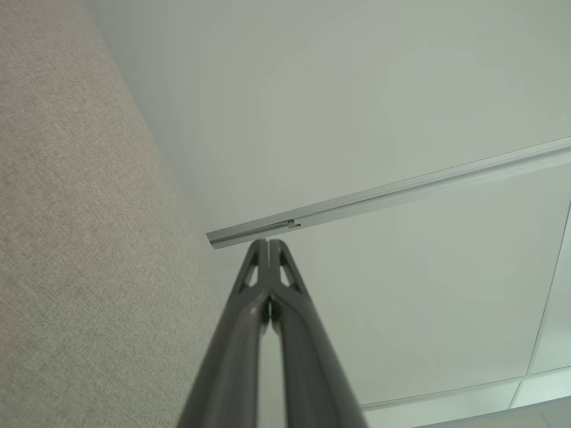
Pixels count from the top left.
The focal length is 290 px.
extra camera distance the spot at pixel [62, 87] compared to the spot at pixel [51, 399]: 8.6 centimeters
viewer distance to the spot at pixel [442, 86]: 67.4 centimeters
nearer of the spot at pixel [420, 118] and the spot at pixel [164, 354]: The spot at pixel [164, 354]
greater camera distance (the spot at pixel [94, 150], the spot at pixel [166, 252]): The spot at pixel [166, 252]
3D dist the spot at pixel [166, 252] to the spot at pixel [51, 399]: 17.9 centimeters
